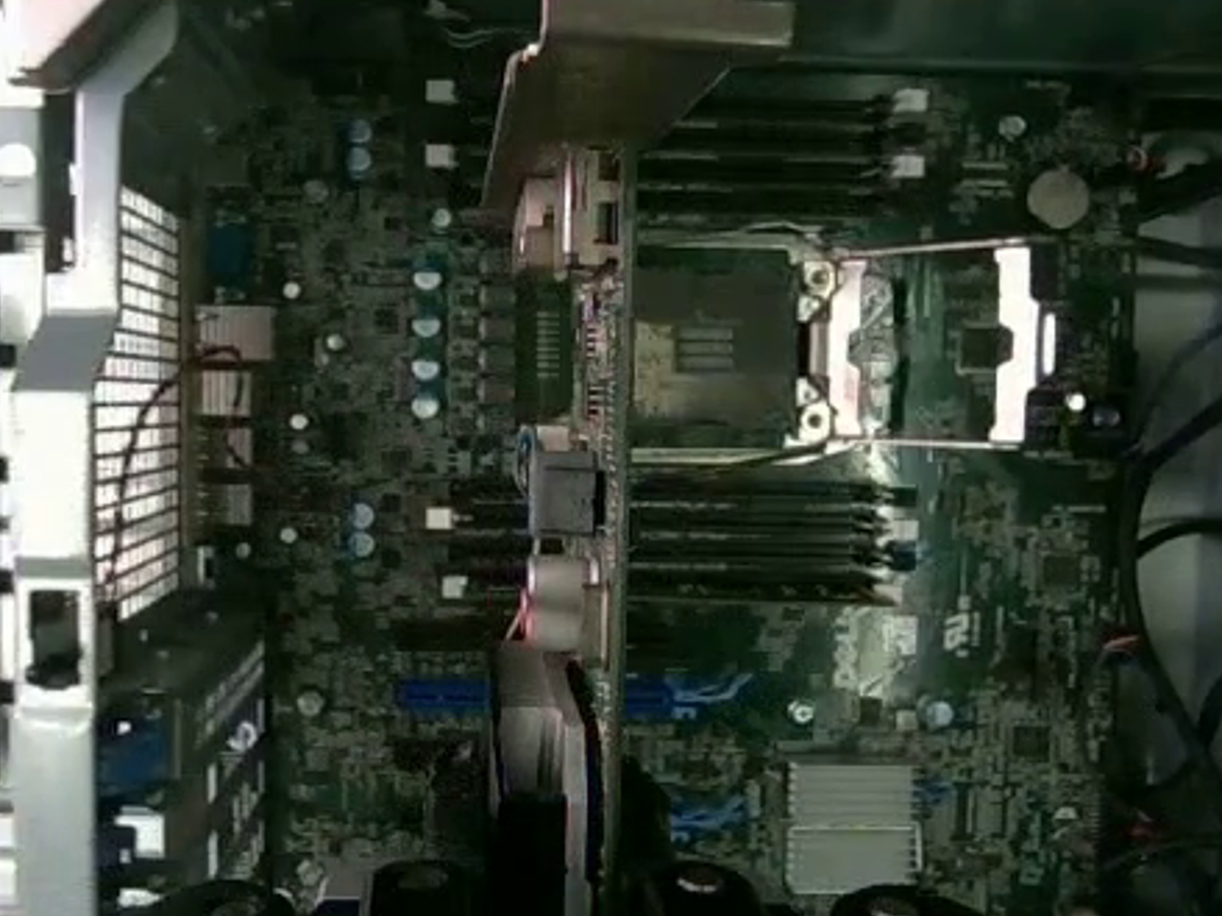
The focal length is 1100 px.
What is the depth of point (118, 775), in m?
0.250
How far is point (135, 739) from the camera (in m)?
0.253
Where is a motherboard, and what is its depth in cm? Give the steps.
Pixel: (847, 360)
Opposite edges: (203, 477), (1110, 511)
Size in the image = √((1110 − 203)² + (511 − 477)²) = 908 px
Physical size ≈ 30.0 cm
Depth = focal length × physical size ÷ size in the image = 1100 × 30.0 ÷ 908 = 36.3 cm
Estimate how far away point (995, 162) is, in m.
0.358
